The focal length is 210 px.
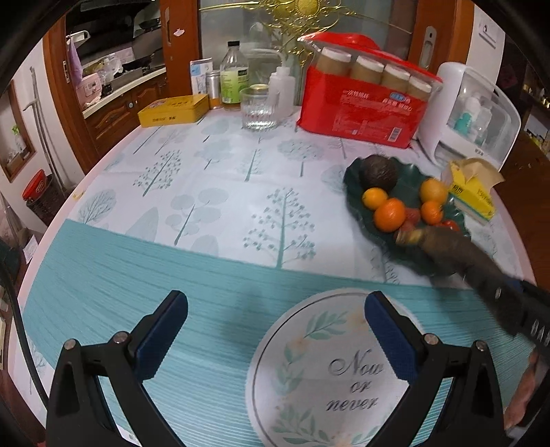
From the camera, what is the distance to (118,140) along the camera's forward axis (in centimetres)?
103.5

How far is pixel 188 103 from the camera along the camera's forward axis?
1.371 feet

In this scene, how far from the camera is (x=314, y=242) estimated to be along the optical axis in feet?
0.82

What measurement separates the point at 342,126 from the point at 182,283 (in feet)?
1.35

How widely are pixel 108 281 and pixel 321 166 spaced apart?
0.37 metres

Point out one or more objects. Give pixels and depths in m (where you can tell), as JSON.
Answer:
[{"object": "yellow tissue box", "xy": [474, 196]}, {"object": "round white placemat", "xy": [329, 371], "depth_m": 0.163}, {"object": "tree-patterned tablecloth", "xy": [212, 192], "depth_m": 0.294}, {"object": "drinking glass", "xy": [257, 108]}]

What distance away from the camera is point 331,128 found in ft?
1.31

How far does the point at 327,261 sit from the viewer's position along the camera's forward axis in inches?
9.24

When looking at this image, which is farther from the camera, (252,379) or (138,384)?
(252,379)

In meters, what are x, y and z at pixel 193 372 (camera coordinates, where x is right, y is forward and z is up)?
(-0.075, 0.155, -0.130)

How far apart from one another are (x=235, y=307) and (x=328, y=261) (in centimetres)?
11.4

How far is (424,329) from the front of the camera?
0.597 feet

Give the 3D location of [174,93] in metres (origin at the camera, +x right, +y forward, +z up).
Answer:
(-0.336, 0.539, 0.470)

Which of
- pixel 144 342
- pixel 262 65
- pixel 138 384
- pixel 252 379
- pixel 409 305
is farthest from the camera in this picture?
pixel 262 65

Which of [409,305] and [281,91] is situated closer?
[409,305]

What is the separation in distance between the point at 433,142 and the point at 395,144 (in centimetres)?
10.6

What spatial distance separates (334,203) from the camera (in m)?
0.29

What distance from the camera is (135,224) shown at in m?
0.25
